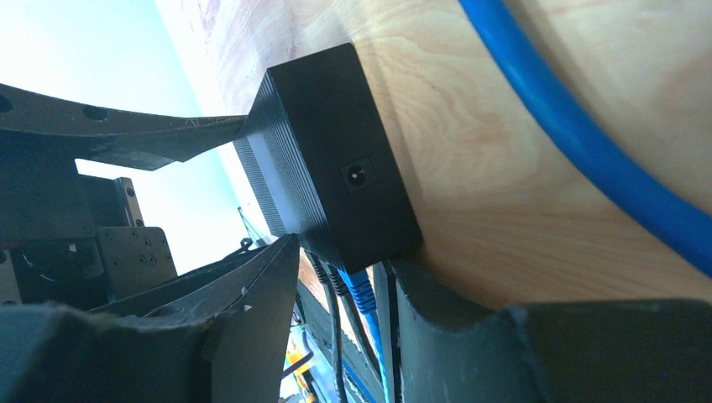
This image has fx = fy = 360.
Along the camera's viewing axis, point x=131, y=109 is 66 cm out.
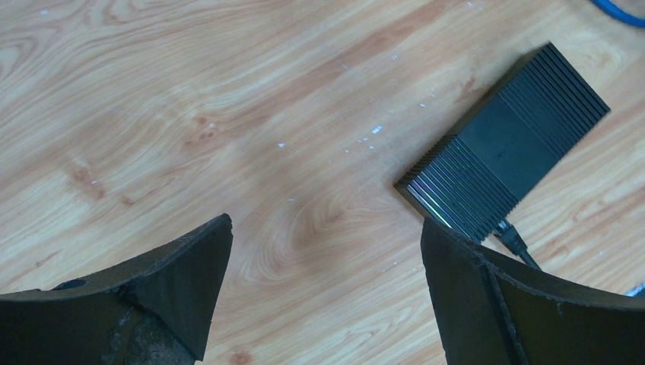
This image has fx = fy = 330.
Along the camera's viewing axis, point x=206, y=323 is 12 cm out.
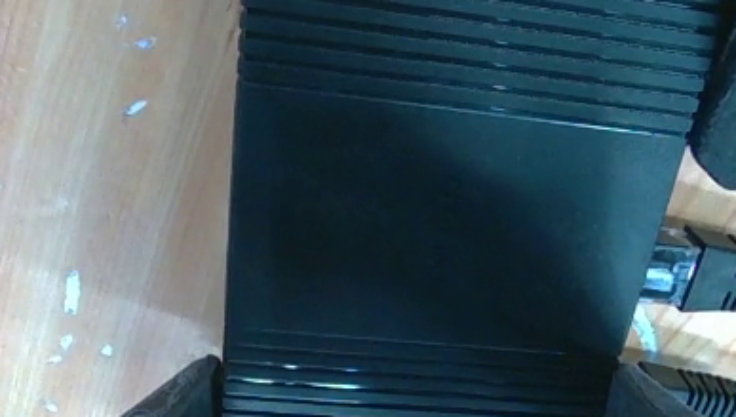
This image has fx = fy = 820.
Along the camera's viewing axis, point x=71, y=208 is 15 cm out.
